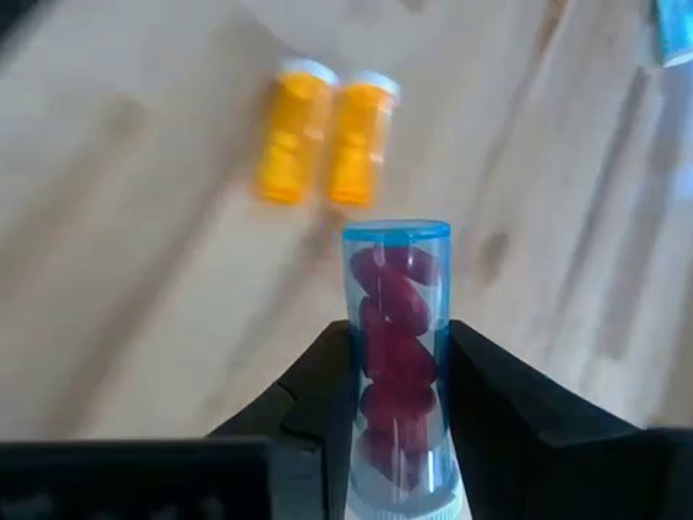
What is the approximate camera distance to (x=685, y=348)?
38.8cm

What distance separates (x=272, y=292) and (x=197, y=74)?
10.4 centimetres

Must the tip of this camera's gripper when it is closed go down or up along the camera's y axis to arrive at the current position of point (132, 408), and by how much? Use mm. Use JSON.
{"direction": "down", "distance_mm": 41}

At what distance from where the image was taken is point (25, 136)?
178 mm

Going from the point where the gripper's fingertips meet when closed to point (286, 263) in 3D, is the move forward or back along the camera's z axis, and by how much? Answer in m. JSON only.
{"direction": "forward", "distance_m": 0.116}

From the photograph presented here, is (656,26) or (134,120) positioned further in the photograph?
(656,26)

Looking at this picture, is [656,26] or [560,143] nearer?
[560,143]

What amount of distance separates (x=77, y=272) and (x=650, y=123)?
0.422m

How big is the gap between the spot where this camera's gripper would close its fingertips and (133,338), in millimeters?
130

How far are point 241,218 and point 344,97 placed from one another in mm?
78

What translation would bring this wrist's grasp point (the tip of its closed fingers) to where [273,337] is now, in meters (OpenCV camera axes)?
(-0.047, 0.017, 0.111)

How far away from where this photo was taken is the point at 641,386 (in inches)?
14.05

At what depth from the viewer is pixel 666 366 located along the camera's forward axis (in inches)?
14.73

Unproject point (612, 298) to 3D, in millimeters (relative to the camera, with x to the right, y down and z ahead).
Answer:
(199, 29, 344)

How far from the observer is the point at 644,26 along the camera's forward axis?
0.381m

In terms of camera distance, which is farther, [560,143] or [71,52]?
[560,143]

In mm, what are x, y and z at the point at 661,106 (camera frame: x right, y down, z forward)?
(267, -130, 387)

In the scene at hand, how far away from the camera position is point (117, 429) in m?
0.187

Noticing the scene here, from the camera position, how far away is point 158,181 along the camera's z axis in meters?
0.199

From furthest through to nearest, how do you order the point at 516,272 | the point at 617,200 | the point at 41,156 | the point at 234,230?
the point at 617,200
the point at 516,272
the point at 234,230
the point at 41,156

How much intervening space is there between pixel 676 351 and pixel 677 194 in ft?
0.440

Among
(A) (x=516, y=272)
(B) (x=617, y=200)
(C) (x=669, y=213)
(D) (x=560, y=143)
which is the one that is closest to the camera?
(A) (x=516, y=272)

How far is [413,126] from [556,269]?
0.143 m

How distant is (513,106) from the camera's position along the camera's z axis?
0.302 m

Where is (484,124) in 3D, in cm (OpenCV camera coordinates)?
(8.6, -8.4, 29.0)

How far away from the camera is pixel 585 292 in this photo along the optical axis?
32.9cm

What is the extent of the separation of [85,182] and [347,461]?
6.34 inches
